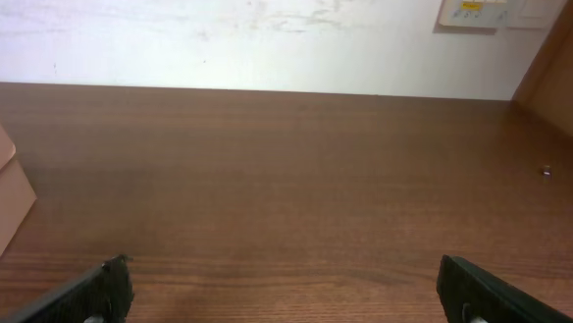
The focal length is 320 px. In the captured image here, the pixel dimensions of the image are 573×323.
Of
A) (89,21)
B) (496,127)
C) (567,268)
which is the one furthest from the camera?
(496,127)

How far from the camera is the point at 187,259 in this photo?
29.4 cm

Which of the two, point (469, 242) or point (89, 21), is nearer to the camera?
point (469, 242)

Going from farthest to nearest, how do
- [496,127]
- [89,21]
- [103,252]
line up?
1. [496,127]
2. [89,21]
3. [103,252]

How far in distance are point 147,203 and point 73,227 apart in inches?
2.80

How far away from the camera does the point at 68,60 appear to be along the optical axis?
0.559 meters

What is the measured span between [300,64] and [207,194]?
34.1cm

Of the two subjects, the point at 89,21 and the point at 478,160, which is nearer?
the point at 478,160

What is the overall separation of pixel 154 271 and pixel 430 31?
1.933ft

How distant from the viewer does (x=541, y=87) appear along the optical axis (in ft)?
2.050

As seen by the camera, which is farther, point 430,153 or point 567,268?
point 430,153

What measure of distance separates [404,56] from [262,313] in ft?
1.749

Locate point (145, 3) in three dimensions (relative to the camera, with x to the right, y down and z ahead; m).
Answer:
(-0.233, -0.261, 0.518)

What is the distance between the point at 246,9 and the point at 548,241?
53.0 cm

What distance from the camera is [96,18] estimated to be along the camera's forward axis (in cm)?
52.4

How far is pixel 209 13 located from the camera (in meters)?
0.535

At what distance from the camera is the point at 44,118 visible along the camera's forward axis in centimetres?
47.9

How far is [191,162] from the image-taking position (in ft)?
1.362

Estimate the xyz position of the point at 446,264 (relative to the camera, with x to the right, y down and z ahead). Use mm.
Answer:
(46, 30, 92)

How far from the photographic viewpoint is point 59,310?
66mm

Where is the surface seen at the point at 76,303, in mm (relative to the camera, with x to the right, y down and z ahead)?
(-47, 32, 71)

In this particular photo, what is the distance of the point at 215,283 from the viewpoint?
0.906 ft

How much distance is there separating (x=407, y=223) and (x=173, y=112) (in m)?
0.392
